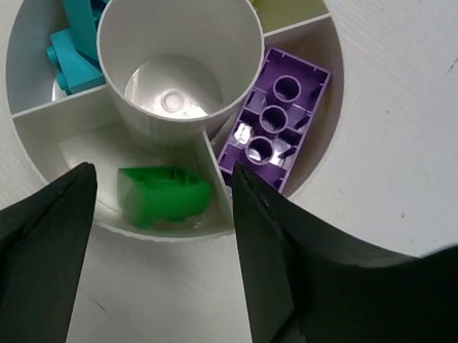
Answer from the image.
From the tips of the fingers, how far forward along the approach axis is the purple brick (millimetres)? Reply in plain English.

Looking down the gripper's axis, the fingertips are behind the purple brick by 40 millimetres.

How much distance separates the camera from the central cup (millimetres)? Reply in plain English.

In camera coordinates, the central cup has a depth of 203 millimetres.

How much do the fingers need to go left or right to get in line with the purple brick (millimetres)? Reply in plain English.

Lining my fingers up with the purple brick takes a sideways move of 50 millimetres right.

